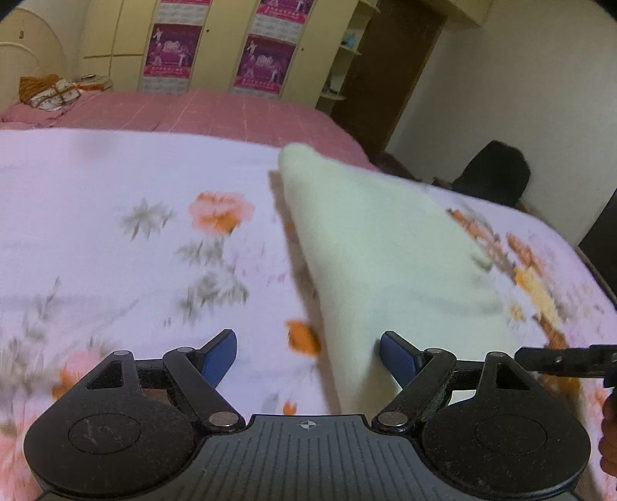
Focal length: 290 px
> How far is the surface at (328,108) away from the surface at (397,101), in feet?
2.7 feet
> Which is nearer in depth, the surface at (328,108) or the surface at (470,175)?
The surface at (470,175) is nearer the lens.
> Which is nearest the camera out of the surface at (397,126) and the surface at (245,75)?
That would be the surface at (245,75).
> I'd like the distance from the camera to the surface at (459,185). (Unit: feet)
7.0 feet.
> The surface at (397,101) — depth, in feet?
Estimated at 8.6 feet.
> what is distance of the surface at (470,93) to the camera
(Unit: feet)
It's roughly 6.6 feet from the lens.
